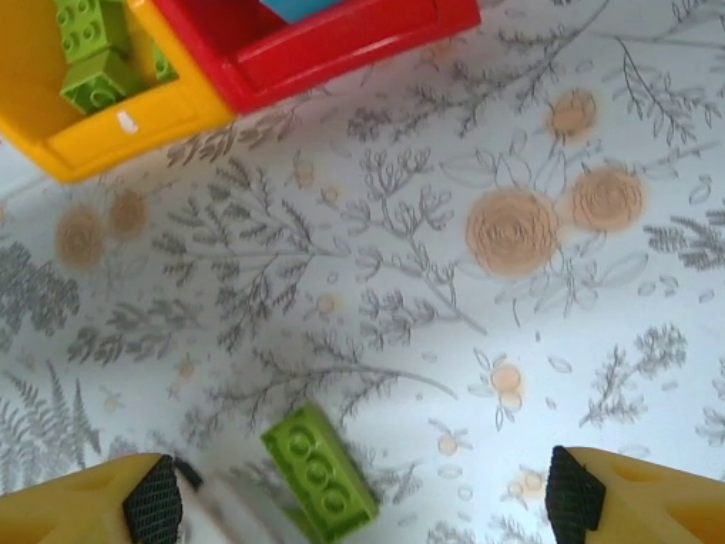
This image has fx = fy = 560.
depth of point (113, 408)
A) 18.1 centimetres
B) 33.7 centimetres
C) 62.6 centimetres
B) 33.7 centimetres
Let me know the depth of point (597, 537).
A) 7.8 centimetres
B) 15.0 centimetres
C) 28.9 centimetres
A) 7.8 centimetres
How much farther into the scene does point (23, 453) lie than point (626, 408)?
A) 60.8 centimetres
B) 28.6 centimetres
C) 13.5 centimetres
C) 13.5 centimetres
